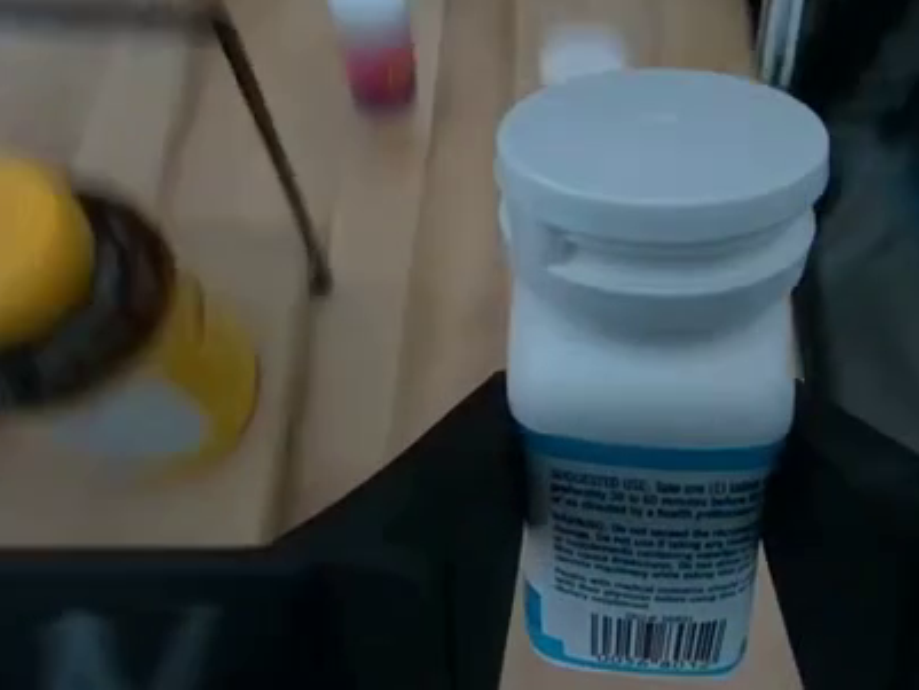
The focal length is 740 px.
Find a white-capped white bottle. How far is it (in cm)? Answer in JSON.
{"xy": [661, 324], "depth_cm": 8.1}
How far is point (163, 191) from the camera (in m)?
0.387
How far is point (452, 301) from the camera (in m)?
0.377
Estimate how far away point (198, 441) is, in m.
0.272
